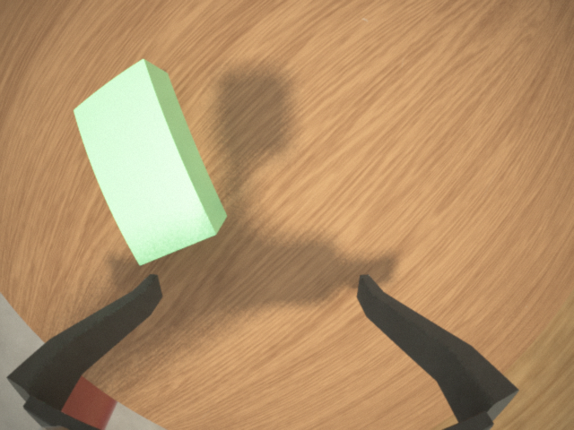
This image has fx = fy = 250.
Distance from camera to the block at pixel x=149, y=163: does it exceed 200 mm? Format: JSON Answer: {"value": false}
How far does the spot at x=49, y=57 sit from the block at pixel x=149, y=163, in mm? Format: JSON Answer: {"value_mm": 119}
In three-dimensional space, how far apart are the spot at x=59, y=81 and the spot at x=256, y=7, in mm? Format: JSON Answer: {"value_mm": 118}
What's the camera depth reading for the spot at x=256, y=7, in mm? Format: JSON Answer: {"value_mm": 91}
